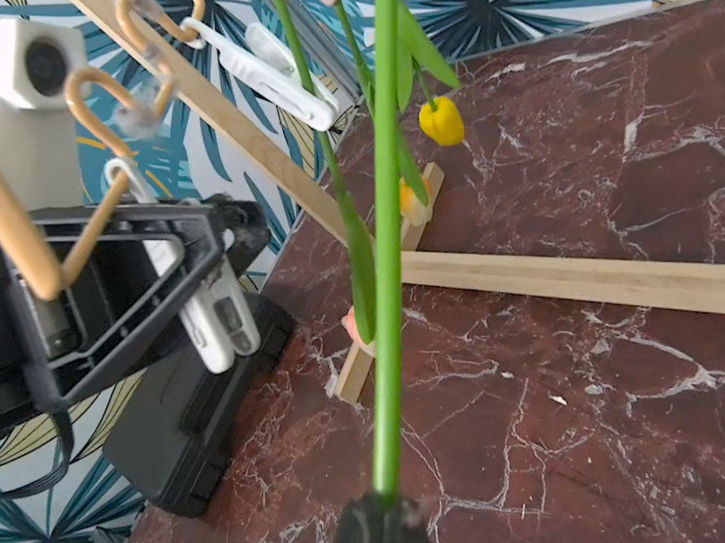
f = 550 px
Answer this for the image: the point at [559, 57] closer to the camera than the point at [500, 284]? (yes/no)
no
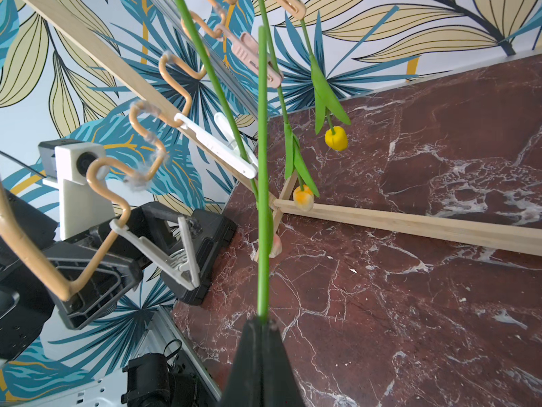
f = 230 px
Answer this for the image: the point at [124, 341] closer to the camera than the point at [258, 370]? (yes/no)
no
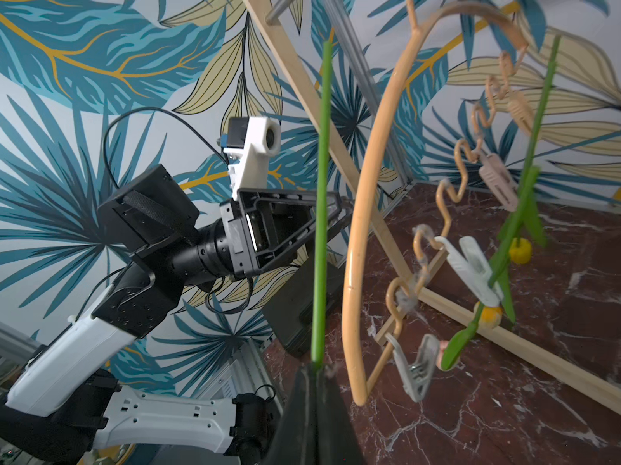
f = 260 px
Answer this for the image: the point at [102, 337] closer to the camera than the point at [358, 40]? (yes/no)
yes
